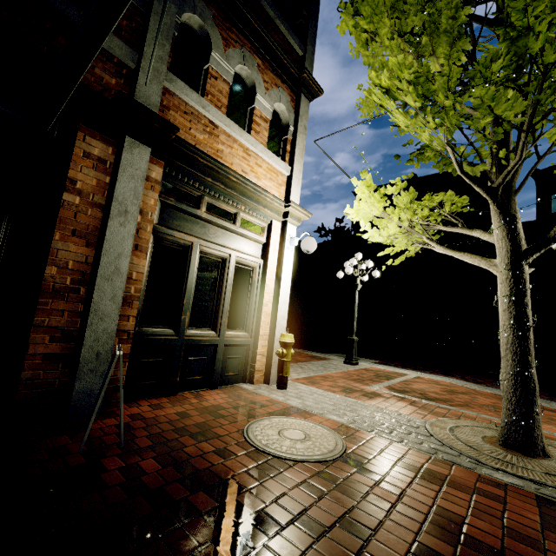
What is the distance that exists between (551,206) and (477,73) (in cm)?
2476

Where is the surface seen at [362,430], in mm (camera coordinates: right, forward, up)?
(1011, 3318, -1820)

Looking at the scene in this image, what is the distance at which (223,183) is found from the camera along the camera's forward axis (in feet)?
14.3

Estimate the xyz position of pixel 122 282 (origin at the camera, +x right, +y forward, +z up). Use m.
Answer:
(-1.75, 3.12, -0.05)

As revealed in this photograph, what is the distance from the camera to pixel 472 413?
15.1ft

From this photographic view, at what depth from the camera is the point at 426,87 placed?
11.1ft

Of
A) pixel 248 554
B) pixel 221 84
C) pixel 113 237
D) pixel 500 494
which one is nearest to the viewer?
pixel 248 554

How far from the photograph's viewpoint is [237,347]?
4.87m

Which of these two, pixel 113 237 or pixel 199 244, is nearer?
pixel 113 237

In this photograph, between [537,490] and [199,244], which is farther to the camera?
[199,244]

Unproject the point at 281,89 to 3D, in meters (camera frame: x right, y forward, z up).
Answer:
(0.06, 5.49, 3.72)

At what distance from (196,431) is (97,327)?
1499 millimetres

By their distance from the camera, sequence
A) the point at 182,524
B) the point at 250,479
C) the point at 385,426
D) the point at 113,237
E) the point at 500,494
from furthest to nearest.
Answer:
the point at 385,426
the point at 113,237
the point at 500,494
the point at 250,479
the point at 182,524

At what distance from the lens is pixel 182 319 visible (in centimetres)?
401

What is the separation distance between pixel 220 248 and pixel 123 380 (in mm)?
2268

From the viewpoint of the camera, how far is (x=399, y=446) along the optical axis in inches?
120

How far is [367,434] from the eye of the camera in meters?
3.26

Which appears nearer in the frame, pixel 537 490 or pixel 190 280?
pixel 537 490

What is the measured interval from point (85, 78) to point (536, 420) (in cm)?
638

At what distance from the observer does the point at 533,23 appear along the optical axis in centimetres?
211

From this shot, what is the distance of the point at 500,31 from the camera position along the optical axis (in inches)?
93.3

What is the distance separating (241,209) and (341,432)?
365cm

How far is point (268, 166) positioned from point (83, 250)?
11.2ft
